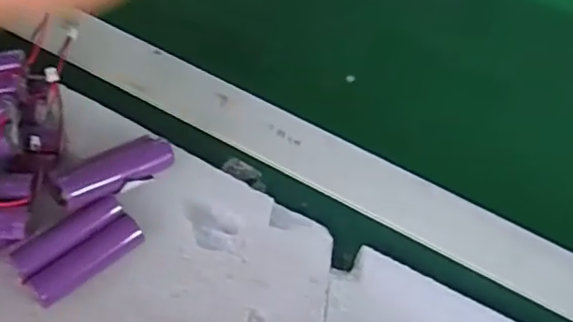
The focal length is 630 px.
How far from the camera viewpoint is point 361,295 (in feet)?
1.175

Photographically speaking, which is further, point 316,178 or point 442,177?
point 442,177

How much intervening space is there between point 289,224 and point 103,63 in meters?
0.160

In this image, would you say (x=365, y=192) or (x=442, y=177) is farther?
(x=442, y=177)

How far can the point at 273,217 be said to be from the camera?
1.226 ft

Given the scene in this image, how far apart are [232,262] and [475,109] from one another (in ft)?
0.919

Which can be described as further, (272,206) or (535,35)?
(535,35)

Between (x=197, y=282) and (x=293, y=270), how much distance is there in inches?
2.14

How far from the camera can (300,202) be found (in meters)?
0.388

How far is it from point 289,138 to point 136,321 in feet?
0.502

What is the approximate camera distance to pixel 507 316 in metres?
0.377

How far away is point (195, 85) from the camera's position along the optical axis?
419mm

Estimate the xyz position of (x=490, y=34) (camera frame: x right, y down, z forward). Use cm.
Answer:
(16.0, -10.3, 54.9)

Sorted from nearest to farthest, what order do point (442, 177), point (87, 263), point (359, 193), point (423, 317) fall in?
point (87, 263) < point (423, 317) < point (359, 193) < point (442, 177)

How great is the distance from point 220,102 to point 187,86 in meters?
0.025

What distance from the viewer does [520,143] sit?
0.541m

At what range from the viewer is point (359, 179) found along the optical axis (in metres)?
0.402

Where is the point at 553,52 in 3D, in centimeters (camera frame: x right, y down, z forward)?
(21.4, -8.9, 56.5)

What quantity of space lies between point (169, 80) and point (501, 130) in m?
0.279

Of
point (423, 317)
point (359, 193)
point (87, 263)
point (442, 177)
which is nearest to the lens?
point (87, 263)

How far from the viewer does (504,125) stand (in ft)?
1.778

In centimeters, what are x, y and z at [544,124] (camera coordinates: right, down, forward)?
(20.4, -3.0, 55.6)

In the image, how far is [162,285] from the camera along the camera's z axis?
0.341 meters
